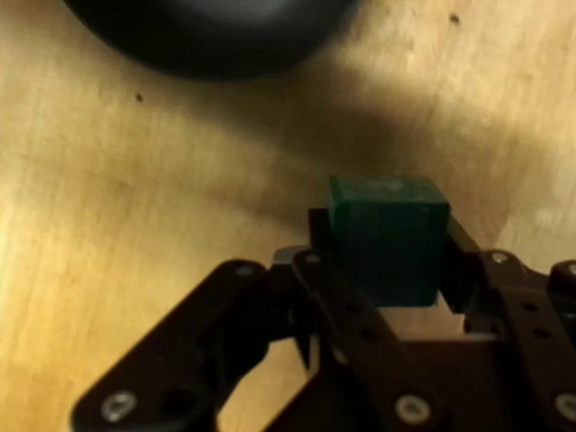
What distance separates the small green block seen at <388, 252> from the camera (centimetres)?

14cm.

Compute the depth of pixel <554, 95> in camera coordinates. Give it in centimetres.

27cm.

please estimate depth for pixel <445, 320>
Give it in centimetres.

29cm.

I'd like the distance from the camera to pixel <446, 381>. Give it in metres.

0.08m.

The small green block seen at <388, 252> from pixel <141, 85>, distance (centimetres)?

21cm.

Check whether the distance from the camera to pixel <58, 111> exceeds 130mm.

Yes.

